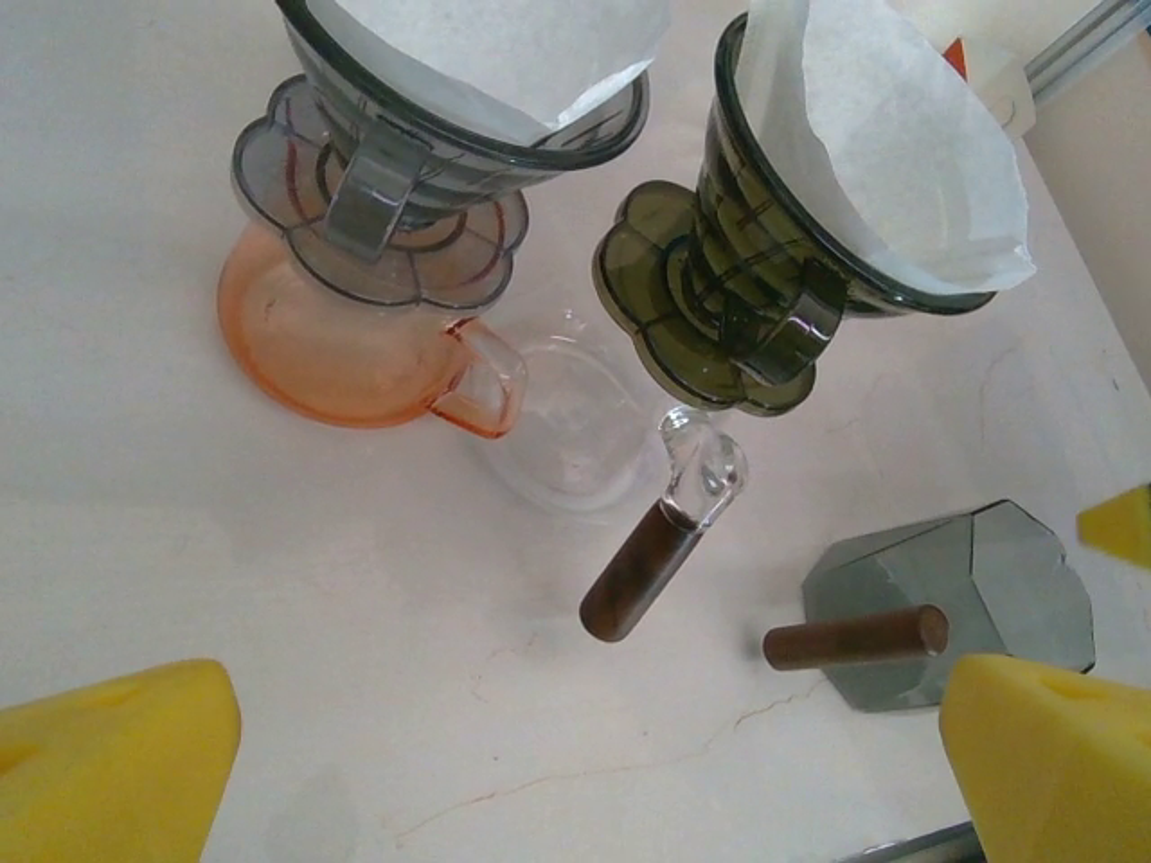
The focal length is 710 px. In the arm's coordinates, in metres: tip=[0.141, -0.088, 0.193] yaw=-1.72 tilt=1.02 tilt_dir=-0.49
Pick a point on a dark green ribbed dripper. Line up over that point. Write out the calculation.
Dark green ribbed dripper: pixel (720, 306)
Going straight down, the gripper lands at: (326, 759)
Offset right in the image ~ 0.079 m
Offset up in the image ~ 0.128 m
Image right, in the arm's axes = (cos(yaw), sin(yaw)) = (cos(-1.72), sin(-1.72)) = (-0.149, -0.989)
Image up, in the arm's axes = (-sin(yaw), cos(yaw)) = (0.989, -0.149)
Move = offset right * image right + offset up * image up = 0.079 * (-0.149, -0.989) + 0.128 * (0.989, -0.149) = (0.115, -0.097) m
Goal = tip + move = (0.141, -0.088) + (0.115, -0.097) = (0.256, -0.185) m
Length of the move = sqrt(0.115**2 + (-0.097)**2) = 0.150 m
Already lined up (within 0.02 m)? 0.150 >= 0.02, so no
